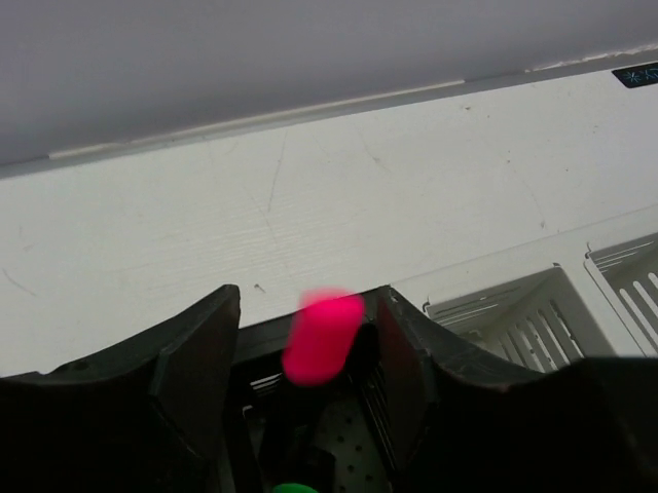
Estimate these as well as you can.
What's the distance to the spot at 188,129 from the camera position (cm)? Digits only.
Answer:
41.8
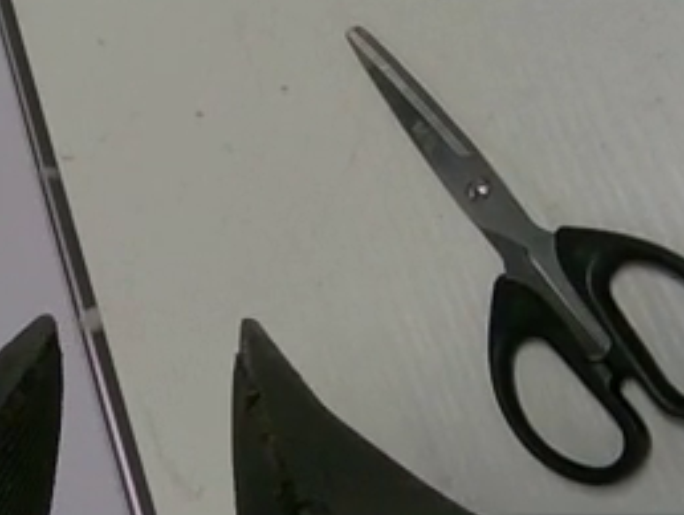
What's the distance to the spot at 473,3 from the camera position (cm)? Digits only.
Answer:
32.1
